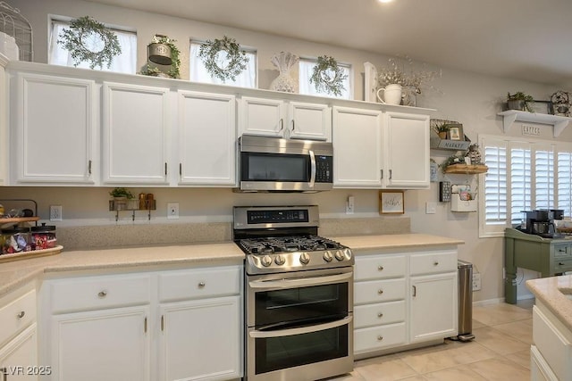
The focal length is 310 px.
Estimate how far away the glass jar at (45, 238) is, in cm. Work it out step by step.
Edge pixels: (31, 236), (56, 236)
True size ≈ 16.6 cm
Size in the image = 56 - 31 = 25 px
Distance from the camera = focal length × true size / size in the image = 310 × 16.6 / 25 = 205.8 cm
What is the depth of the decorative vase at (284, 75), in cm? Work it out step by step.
Edge pixels: (284, 51), (284, 92)
True size ≈ 34.8 cm
Size in the image = 92 - 51 = 41 px
Distance from the camera = focal length × true size / size in the image = 310 × 34.8 / 41 = 263.1 cm
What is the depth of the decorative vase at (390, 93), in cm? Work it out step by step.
Edge pixels: (376, 94), (402, 94)
True size ≈ 24.9 cm
Size in the image = 402 - 376 = 26 px
Distance from the camera = focal length × true size / size in the image = 310 × 24.9 / 26 = 296.9 cm
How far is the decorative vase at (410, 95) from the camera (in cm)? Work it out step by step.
Edge pixels: (410, 86), (410, 106)
True size ≈ 19.7 cm
Size in the image = 106 - 86 = 20 px
Distance from the camera = focal length × true size / size in the image = 310 × 19.7 / 20 = 305.4 cm
